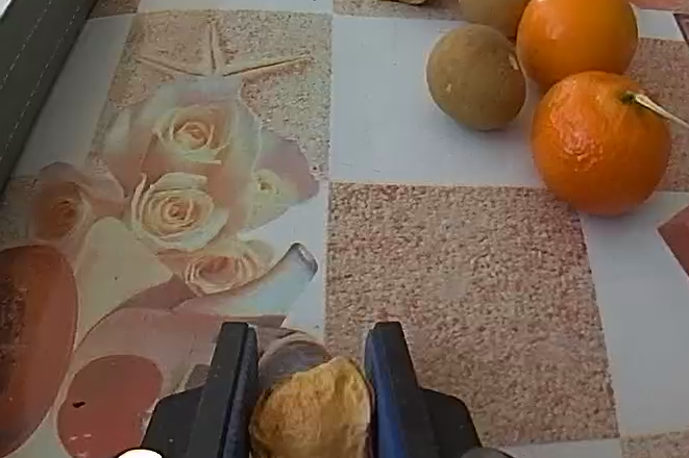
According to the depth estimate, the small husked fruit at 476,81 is 15 cm from the camera.
